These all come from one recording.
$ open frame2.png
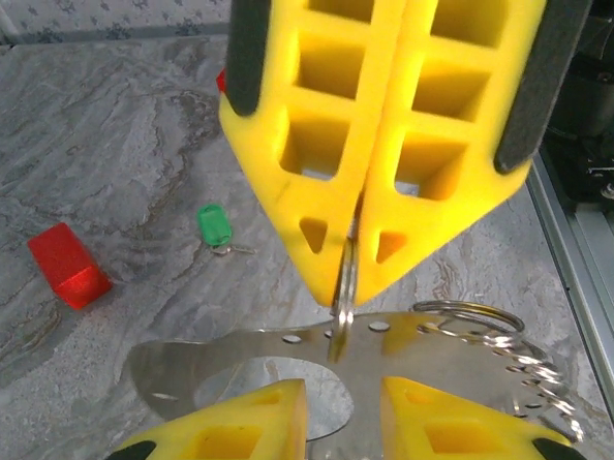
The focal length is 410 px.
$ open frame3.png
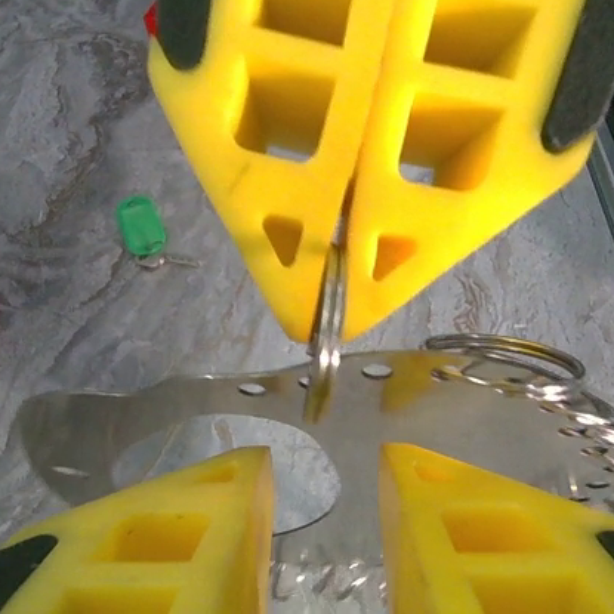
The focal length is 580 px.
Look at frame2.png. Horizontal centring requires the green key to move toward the right.
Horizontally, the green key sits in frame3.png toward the left.
